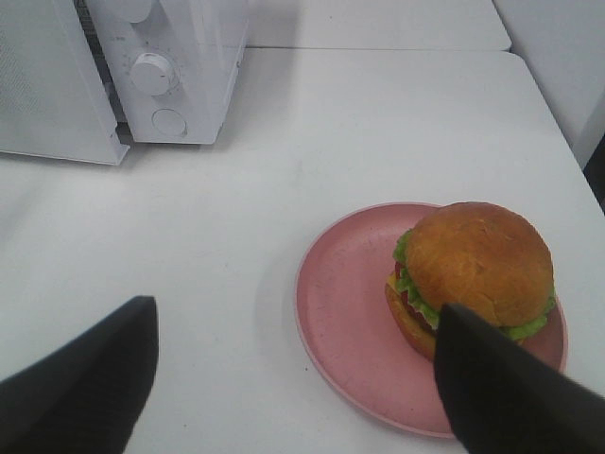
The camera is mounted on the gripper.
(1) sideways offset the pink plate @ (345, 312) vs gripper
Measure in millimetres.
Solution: Right: 34 millimetres.
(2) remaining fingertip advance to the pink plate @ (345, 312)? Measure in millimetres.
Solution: 226 millimetres.
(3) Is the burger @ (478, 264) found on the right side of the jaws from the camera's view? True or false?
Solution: True.
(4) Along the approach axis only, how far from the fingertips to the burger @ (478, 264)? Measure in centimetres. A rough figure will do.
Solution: 17 centimetres.
